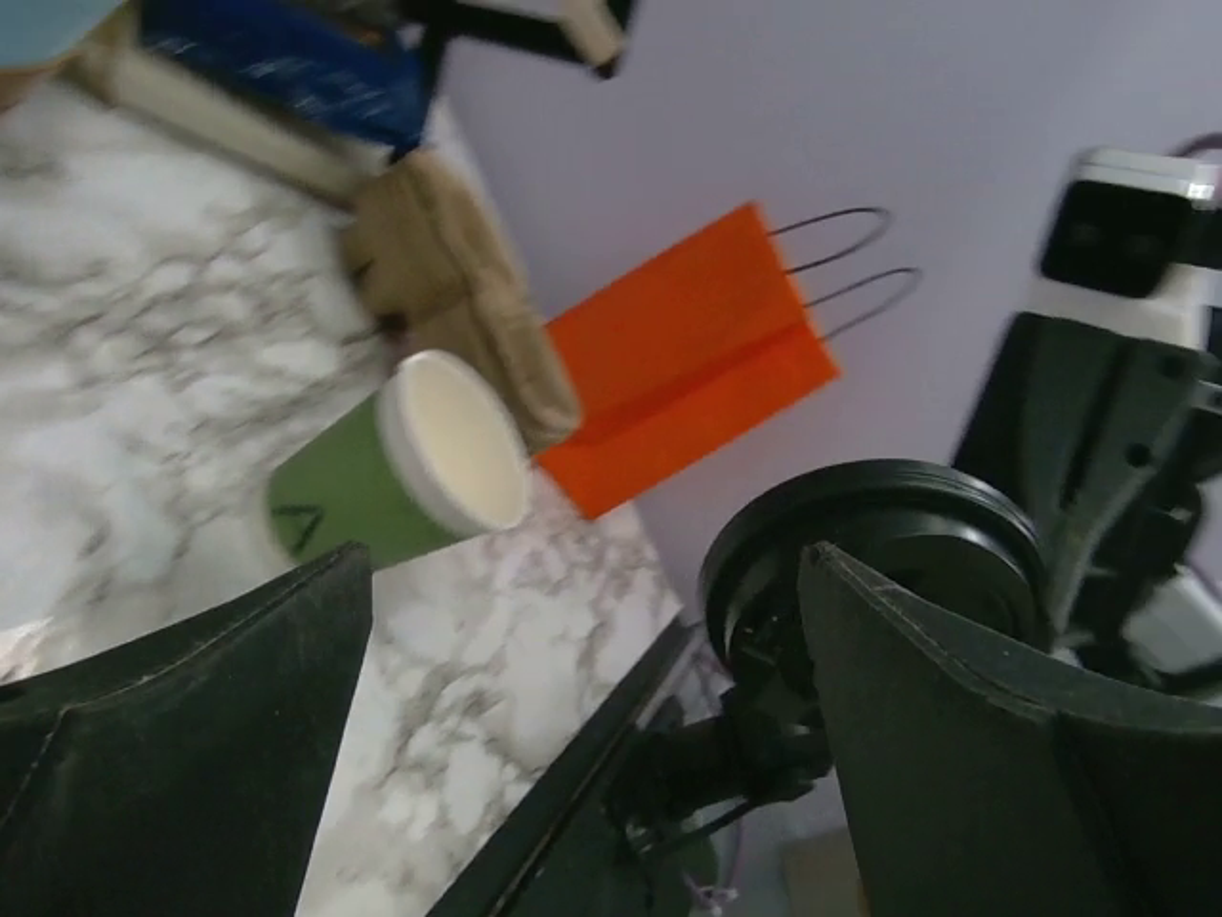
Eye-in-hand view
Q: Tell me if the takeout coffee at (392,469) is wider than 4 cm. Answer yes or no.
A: yes
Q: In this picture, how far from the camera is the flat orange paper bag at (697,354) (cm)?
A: 64 cm
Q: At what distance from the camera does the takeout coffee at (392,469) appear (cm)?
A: 31 cm
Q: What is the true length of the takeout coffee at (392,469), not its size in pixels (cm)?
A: 12 cm
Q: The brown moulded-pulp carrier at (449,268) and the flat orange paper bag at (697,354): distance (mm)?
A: 241 mm
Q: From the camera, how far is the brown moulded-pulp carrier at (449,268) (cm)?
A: 48 cm
